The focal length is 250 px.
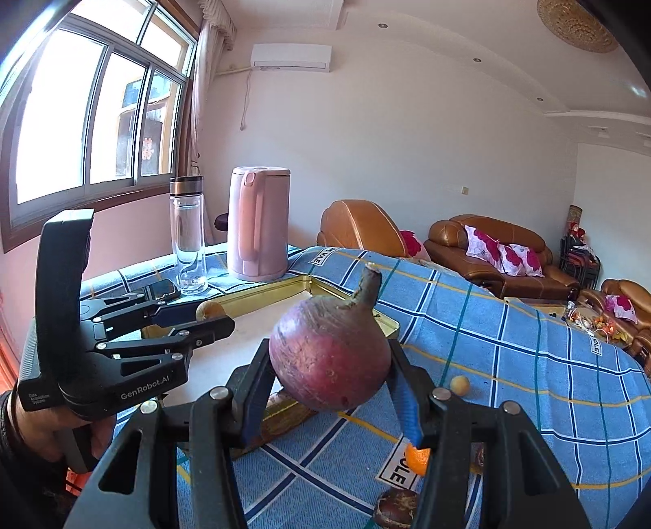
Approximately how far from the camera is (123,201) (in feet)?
3.57

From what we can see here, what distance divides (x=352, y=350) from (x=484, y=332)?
367 mm

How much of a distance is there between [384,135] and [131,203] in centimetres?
233.9

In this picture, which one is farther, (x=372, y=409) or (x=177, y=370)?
(x=372, y=409)

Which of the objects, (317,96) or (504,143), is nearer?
(317,96)

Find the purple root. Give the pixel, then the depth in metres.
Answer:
(328, 358), 0.083 metres

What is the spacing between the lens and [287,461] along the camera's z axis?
174 millimetres

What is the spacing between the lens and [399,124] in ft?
7.13

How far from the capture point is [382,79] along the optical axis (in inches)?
76.74

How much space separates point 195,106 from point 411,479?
2545 millimetres

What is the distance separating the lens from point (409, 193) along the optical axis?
8.141 feet

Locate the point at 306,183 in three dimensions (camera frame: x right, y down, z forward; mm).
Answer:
(-223, -978, 2396)

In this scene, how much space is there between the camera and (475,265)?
1912mm

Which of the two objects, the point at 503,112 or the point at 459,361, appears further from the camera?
the point at 503,112

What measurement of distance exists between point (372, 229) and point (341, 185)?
1271mm

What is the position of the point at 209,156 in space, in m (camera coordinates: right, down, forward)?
(-1.242, -1.299, 2.166)

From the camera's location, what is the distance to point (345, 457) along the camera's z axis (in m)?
0.18

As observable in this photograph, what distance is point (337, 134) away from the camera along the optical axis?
86.66 inches
